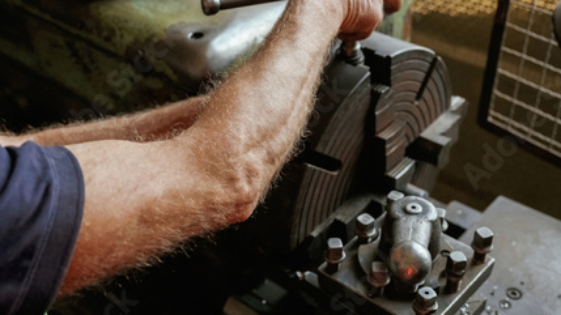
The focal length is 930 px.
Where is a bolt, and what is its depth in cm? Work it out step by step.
Position in the image: (455, 271)
Opposite edges: (450, 292), (459, 251)
Size in pixels = √((459 − 450)² + (292 − 251)²) = 42 px
Actual size ≈ 4.6 cm
Distance from the camera = focal length × actual size / size in pixels = 930 × 4.6 / 42 = 101.9 cm
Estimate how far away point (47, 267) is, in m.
0.844
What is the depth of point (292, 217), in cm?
123.3
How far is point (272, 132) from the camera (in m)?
1.020
